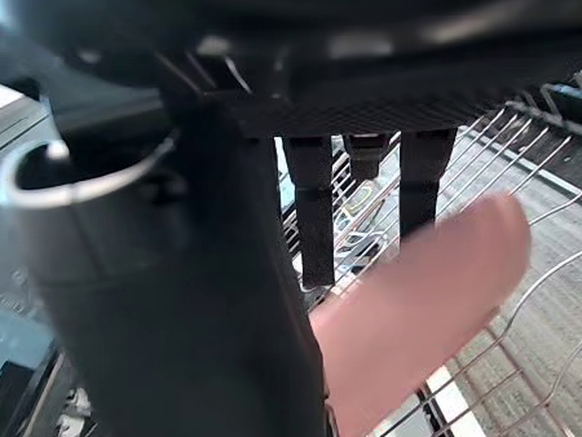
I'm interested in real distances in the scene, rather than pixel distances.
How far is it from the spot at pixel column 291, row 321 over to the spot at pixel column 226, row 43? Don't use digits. Four centimetres
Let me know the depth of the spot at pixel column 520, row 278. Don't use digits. Ten centimetres
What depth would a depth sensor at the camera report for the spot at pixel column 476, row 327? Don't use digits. Ten centimetres
